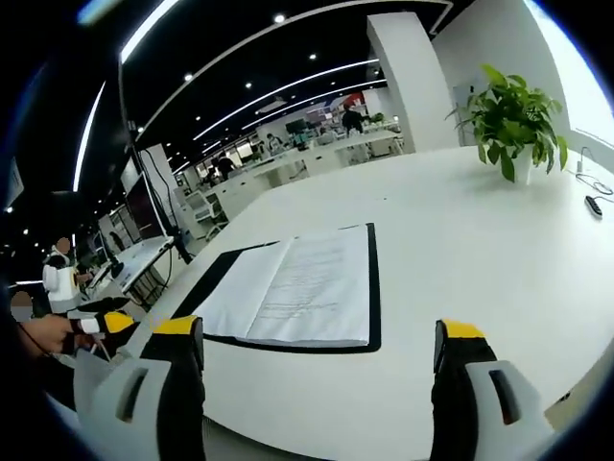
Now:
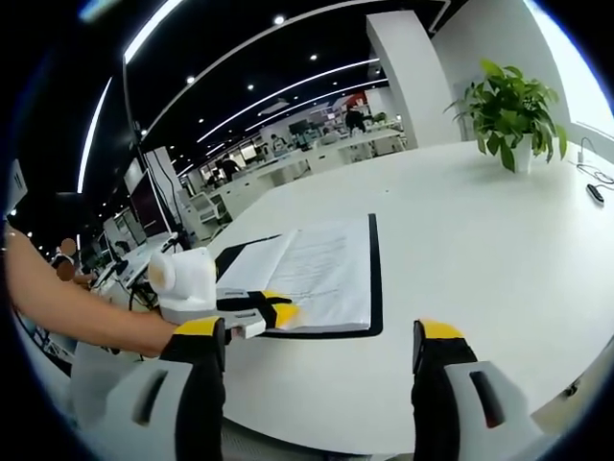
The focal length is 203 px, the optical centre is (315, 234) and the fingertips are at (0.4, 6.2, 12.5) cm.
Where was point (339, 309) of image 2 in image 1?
[338, 324]
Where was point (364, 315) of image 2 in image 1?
[362, 331]
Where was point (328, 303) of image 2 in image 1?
[327, 317]
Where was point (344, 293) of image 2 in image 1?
[343, 307]
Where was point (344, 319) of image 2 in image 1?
[343, 335]
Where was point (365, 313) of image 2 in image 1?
[363, 329]
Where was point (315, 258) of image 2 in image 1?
[313, 269]
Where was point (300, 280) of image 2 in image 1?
[298, 291]
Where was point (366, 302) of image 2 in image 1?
[365, 317]
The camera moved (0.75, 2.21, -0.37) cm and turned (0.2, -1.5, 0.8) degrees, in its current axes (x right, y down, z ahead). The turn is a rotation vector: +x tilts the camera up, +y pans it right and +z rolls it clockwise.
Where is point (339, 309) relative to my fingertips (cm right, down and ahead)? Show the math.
Same point in image 1: (338, 324)
Lens distortion: too large to triangulate
Depth by eye ≈ 24.7 cm
Right of the camera ≈ 3.1 cm
Down from the camera ≈ 9.6 cm
From the fingertips = (right, down, depth) - fingertips = (3.1, 9.6, 24.7) - (0.4, 6.2, 12.5) = (2.7, 3.4, 12.2) cm
Between the fingers? no
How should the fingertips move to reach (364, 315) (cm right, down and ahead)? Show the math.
Same point in image 1: (362, 331)
Lens distortion: too large to triangulate
Depth by eye ≈ 22.7 cm
Right of the camera ≈ 5.9 cm
Down from the camera ≈ 9.8 cm
From the fingertips = (right, down, depth) - fingertips = (5.9, 9.8, 22.7) - (0.4, 6.2, 12.5) = (5.5, 3.6, 10.2) cm
Between the fingers? no
